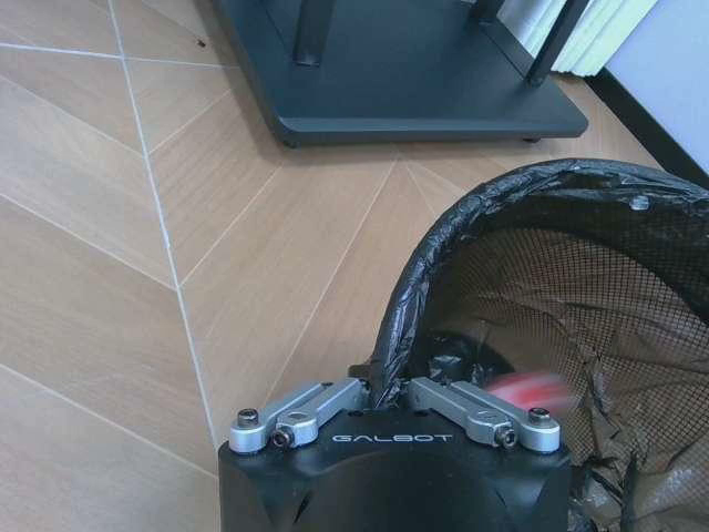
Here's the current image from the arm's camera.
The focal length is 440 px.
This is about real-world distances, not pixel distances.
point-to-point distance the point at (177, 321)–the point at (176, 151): 0.25 m.
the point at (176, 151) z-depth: 0.57 m.
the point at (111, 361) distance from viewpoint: 0.41 m.
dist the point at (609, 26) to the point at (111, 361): 1.28 m.
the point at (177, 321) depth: 0.45 m.
